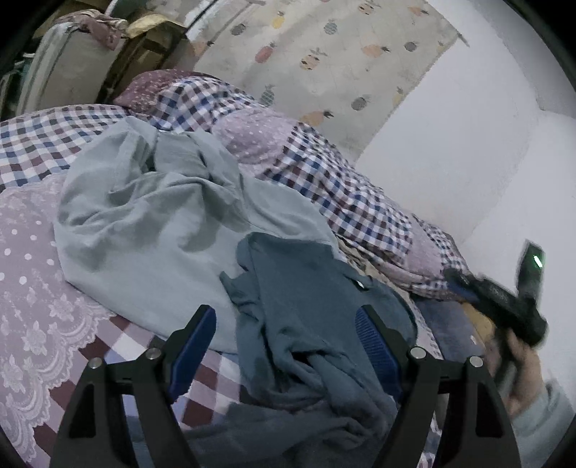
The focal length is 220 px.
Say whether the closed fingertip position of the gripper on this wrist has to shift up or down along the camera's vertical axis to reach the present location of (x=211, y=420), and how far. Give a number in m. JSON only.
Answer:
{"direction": "down", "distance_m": 0.109}

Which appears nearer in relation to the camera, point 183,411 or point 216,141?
point 183,411

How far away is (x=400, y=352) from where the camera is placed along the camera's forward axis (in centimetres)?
7.1

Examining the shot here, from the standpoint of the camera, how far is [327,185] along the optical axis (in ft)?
2.378

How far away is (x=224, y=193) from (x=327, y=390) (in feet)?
1.098

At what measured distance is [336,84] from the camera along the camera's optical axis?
3.076 feet

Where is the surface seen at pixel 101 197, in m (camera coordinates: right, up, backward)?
(-0.251, 0.073, -0.223)

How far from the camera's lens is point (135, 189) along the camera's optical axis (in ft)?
0.844

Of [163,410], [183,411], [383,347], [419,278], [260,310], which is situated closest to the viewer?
[163,410]

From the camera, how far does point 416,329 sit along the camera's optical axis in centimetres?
47.9

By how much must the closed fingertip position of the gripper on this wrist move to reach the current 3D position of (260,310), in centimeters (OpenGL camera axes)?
(-2.6, -3.6, -12.3)

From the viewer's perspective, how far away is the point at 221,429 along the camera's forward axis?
130 mm

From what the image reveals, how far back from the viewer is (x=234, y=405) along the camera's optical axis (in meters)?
0.160

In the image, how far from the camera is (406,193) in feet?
3.934

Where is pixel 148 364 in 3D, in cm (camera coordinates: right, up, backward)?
(-4.8, -4.1, -6.1)

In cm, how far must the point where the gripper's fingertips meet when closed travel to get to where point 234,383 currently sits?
13.4

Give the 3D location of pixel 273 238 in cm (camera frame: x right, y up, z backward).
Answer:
(-1.9, 2.2, -42.8)

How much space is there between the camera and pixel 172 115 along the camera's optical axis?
55.1 centimetres

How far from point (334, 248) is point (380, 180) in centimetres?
92.8

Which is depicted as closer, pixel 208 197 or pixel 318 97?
pixel 208 197

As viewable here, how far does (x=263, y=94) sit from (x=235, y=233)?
3.286ft

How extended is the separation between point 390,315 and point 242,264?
359 mm

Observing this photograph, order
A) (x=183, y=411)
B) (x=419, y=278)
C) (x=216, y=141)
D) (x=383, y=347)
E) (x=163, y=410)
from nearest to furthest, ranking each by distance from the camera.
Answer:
(x=163, y=410) → (x=383, y=347) → (x=183, y=411) → (x=216, y=141) → (x=419, y=278)

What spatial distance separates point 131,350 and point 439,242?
1.268 meters

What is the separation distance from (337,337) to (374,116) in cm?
119.8

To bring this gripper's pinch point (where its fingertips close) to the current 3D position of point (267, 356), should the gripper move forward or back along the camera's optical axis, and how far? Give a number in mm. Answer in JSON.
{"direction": "forward", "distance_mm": 77}

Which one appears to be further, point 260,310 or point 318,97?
point 318,97
